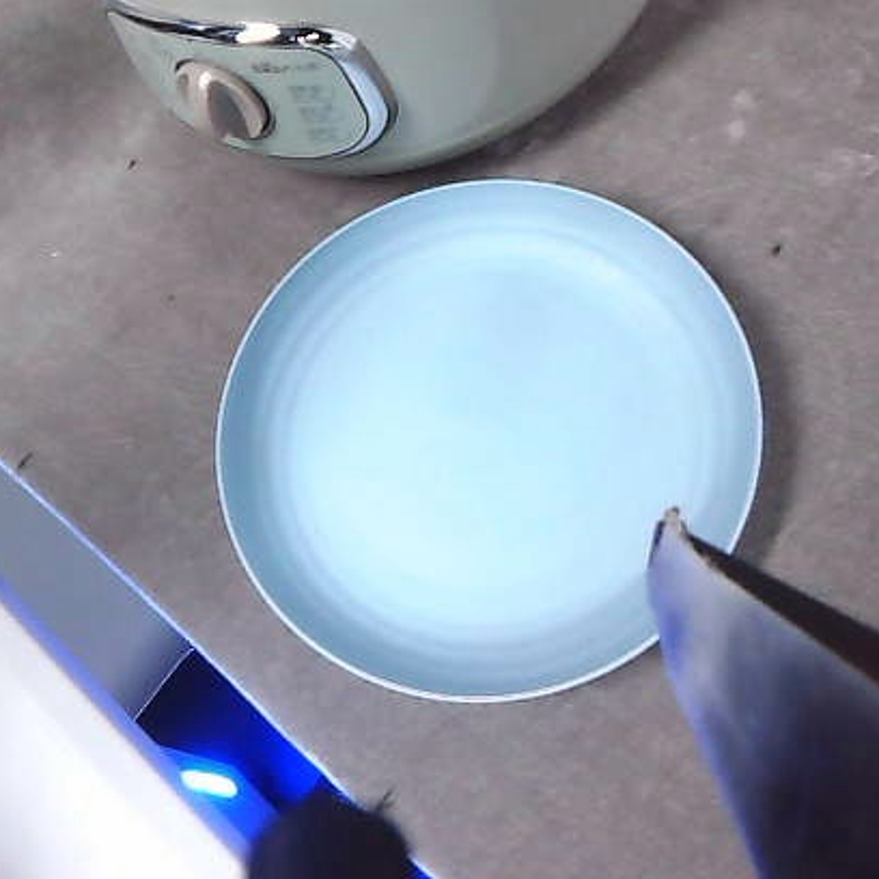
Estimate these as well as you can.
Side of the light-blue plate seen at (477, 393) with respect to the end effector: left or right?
I'm going with right.

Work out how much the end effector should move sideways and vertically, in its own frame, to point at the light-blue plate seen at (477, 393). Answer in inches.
You'd move 2.6 inches right and 3.1 inches down.

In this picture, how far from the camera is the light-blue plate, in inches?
15.2 inches.

